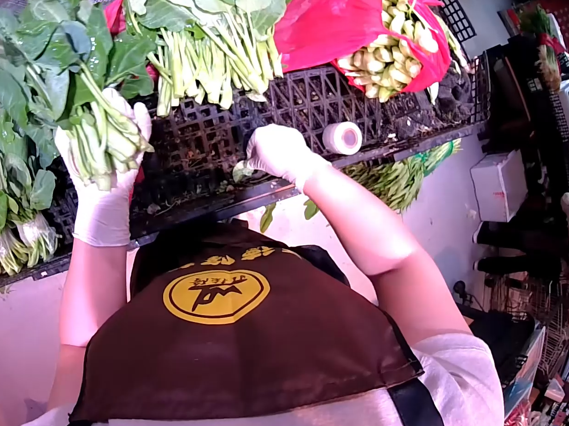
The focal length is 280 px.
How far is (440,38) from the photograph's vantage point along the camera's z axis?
39.0 centimetres

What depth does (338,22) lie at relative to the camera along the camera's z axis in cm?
38.1

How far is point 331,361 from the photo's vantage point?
6.66 inches

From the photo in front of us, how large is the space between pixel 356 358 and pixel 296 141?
0.31m

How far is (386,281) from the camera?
310mm

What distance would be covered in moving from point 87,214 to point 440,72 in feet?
2.04

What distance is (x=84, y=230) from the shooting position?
0.24m

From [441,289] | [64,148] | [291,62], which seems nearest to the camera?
[64,148]

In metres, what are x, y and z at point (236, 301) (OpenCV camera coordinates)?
(-0.036, 0.069, 0.210)

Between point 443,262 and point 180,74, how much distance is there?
6.929 ft

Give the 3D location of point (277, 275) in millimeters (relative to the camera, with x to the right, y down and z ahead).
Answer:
(-6, 57, 255)

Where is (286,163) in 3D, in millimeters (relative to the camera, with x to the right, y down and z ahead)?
(3, -66, 379)

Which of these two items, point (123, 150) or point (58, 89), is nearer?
point (58, 89)

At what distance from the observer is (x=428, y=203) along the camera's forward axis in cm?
170.7

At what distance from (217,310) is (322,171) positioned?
0.23 metres

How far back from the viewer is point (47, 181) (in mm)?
302

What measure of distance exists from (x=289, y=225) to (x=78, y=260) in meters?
1.12

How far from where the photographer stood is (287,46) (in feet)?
1.44

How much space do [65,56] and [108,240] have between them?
0.19 meters

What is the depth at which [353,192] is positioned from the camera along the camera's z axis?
1.081 ft

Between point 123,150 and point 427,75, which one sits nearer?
point 123,150

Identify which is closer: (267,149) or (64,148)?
(64,148)

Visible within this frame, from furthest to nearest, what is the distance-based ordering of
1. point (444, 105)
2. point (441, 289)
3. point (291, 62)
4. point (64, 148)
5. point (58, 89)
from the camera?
point (444, 105)
point (291, 62)
point (441, 289)
point (64, 148)
point (58, 89)
